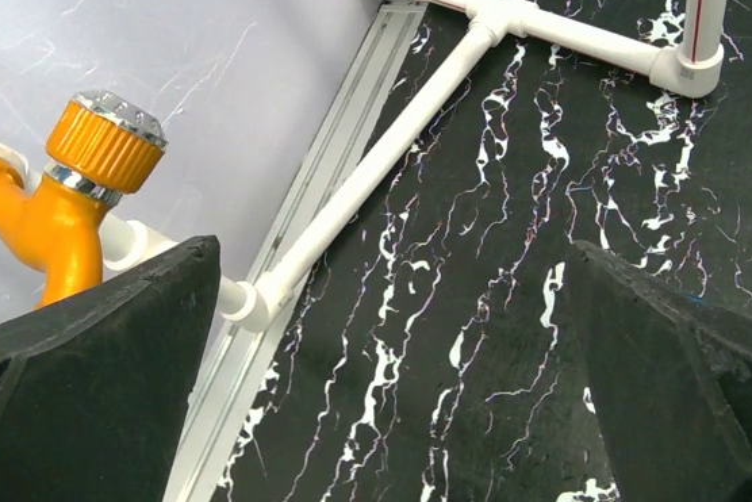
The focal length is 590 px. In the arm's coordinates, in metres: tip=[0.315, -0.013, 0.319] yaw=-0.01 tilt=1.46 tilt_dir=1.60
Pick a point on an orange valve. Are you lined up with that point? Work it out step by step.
Orange valve: at (104, 142)
Where the gripper would land if it went straight down: (527, 444)
Gap right in the picture ≈ -0.108 m
Gap up in the picture ≈ 0.058 m
Picture right, in the arm's axes = (cos(yaw), sin(yaw)) = (cos(-0.01), sin(-0.01)) = (1.000, -0.010)
Picture up, in the arm's axes = (-sin(yaw), cos(yaw)) = (0.010, 1.000)
Move = gap right · picture right + gap up · picture up = -0.108 · (1.000, -0.010) + 0.058 · (0.010, 1.000) = (-0.107, 0.059) m
Target = tip + move = (0.315, -0.013) + (-0.107, 0.059) = (0.208, 0.046) m
Distance to move = √((-0.107)² + 0.059²) = 0.122 m
Lined up (within 0.02 m)? 0.122 ≥ 0.02, so no
